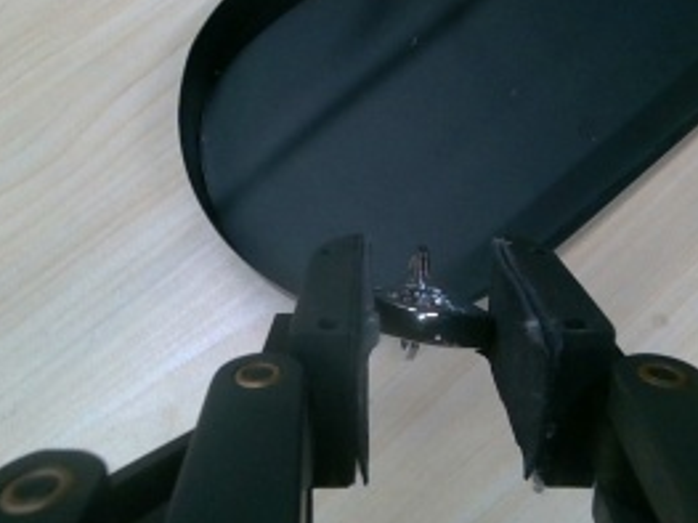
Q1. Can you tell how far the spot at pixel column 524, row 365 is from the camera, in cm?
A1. 8.4

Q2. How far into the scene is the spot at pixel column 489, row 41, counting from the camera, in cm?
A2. 24.9

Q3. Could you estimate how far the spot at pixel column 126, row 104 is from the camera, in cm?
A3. 24.1

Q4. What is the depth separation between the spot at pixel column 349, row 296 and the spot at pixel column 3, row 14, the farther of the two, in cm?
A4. 16.0

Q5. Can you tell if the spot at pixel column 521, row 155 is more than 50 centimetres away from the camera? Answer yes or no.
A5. no

